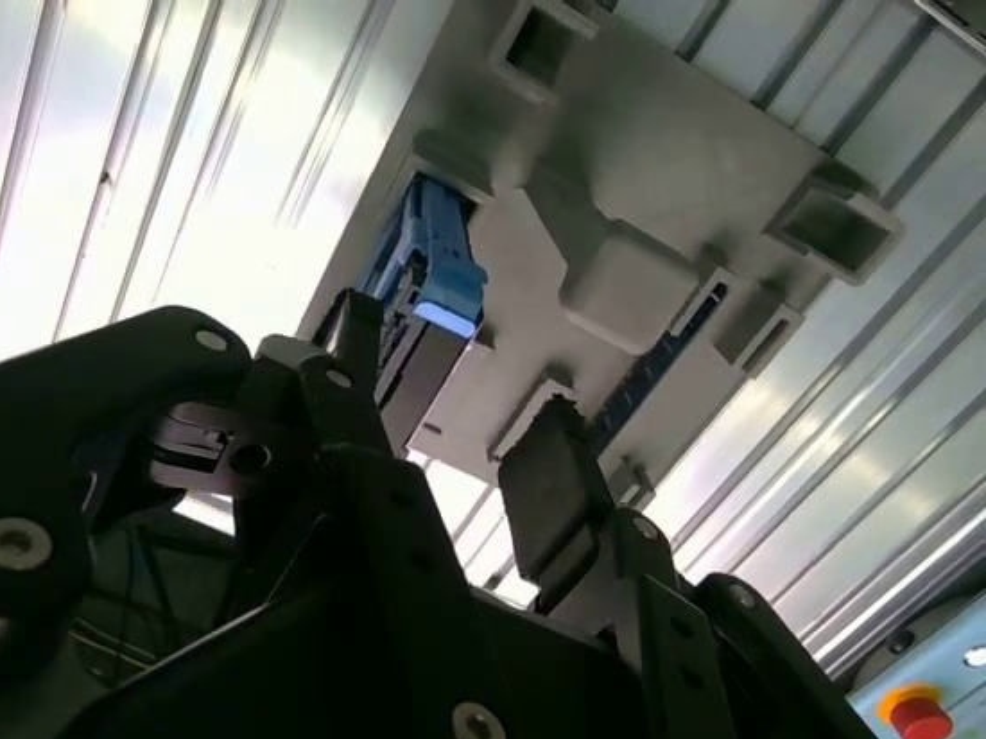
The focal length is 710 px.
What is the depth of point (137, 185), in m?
0.328
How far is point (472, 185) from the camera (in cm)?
28.1
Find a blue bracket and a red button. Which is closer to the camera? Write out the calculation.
Blue bracket: pixel (425, 232), depth ≈ 21.6 cm
Red button: pixel (920, 718), depth ≈ 41.2 cm
Comparison: 21.6 < 41.2
Closer to the camera: blue bracket
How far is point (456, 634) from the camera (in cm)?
7.3
